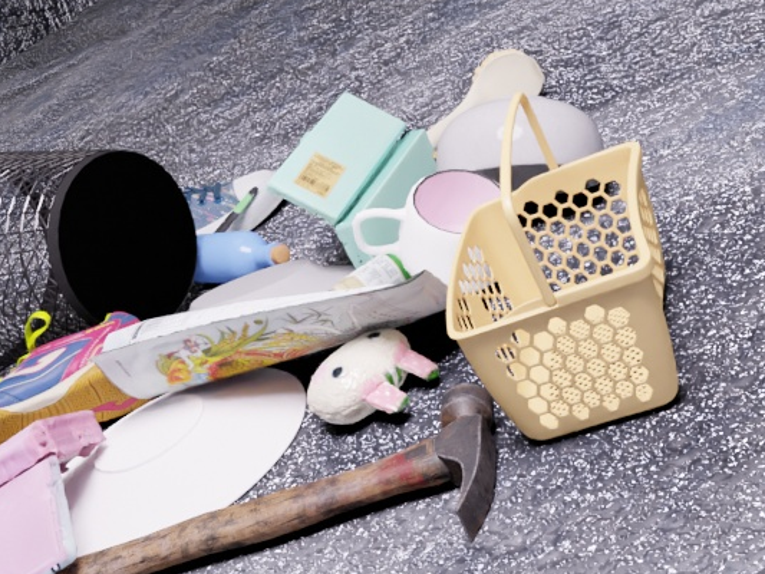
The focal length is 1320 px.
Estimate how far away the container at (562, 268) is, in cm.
80.5
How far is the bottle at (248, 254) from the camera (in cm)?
123.1
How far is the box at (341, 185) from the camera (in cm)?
113.3
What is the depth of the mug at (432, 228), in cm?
99.3
